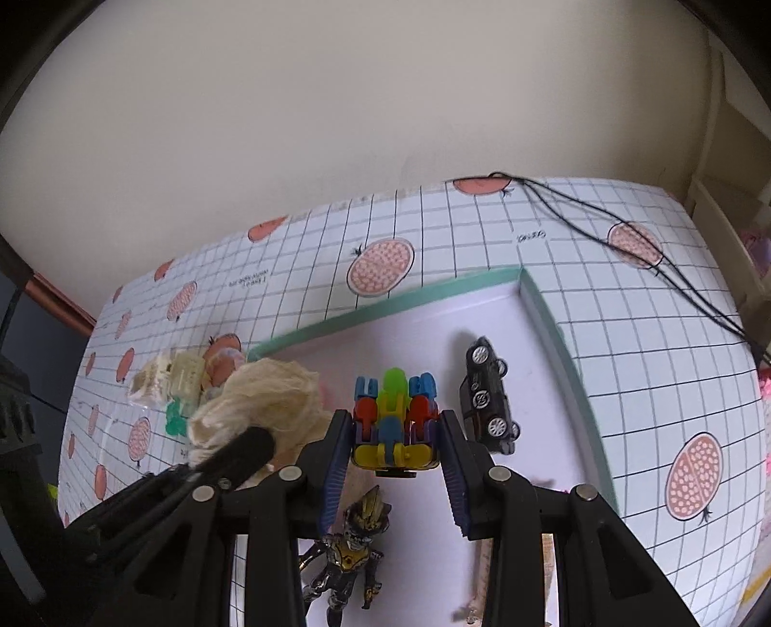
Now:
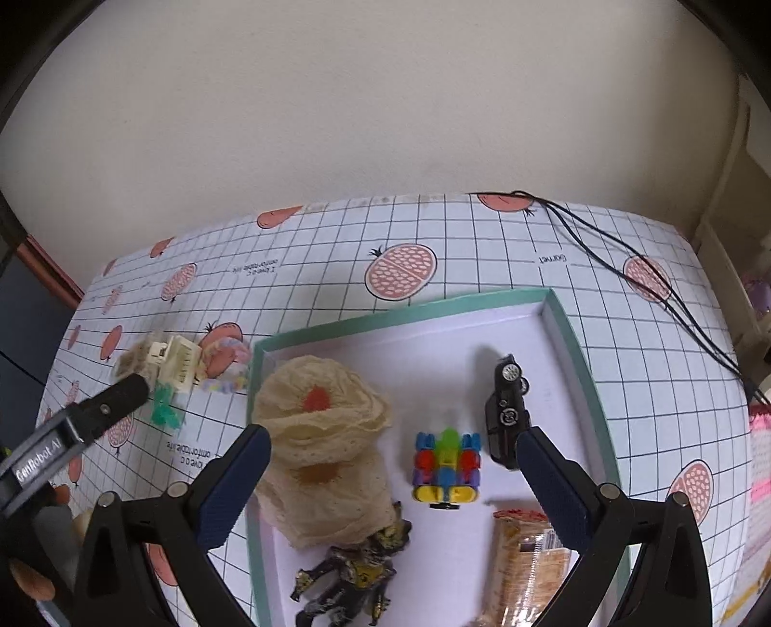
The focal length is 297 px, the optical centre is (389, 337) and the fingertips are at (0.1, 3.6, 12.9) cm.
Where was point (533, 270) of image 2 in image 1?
[510, 250]
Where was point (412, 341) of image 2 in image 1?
[391, 333]
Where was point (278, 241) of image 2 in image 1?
[267, 252]
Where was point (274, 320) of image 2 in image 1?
[268, 327]
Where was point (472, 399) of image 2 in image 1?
[448, 384]
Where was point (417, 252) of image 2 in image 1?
[395, 247]
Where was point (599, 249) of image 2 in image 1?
[581, 220]
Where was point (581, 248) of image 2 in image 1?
[561, 221]
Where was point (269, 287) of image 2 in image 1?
[262, 297]
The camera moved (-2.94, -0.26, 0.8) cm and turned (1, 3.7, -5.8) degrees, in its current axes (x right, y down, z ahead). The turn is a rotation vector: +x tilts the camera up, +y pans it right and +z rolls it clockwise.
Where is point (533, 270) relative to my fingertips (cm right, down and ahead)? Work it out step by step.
Same point in image 1: (510, 250)
Lens distortion: too large to triangulate
Estimated depth ≈ 23.2 cm
Right of the camera ≈ 12.5 cm
Down from the camera ≈ -5.8 cm
Offset = (right, down, depth) - fingertips = (12.5, -5.8, 23.2) - (0.1, 3.6, 12.9) = (12.4, -9.4, 10.3) cm
Between the fingers? no
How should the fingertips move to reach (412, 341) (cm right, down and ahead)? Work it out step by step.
Same point in image 1: (391, 333)
Lens distortion: small
Corrected for the turn = (391, 333) rotated by (-1, -3.7, 5.8) degrees = (372, 337)
Disparity in x = 372 - 412 = -40 px
Pixels from centre = 372 - 389 = -17 px
Depth = (focal length · move right - pixels from centre · move ahead) / disparity = (297 · (-2.94) - (-17) · 0.8) / (-40) = (-873.18 - (-13.6)) / (-40) = -859.58 / (-40) = 21.5 cm
Right of the camera = (x - centre x) · depth / focal length = (412 - 389) · 21.5 / 297 = 1.7 cm
Down from the camera = (y - centre y) · depth / focal length = (341 - 337) · 21.5 / 297 = 0.3 cm
Offset = (right, down, depth) - fingertips = (1.7, 0.3, 21.5) - (0.1, 3.6, 12.9) = (1.6, -3.3, 8.6) cm
Between the fingers? no
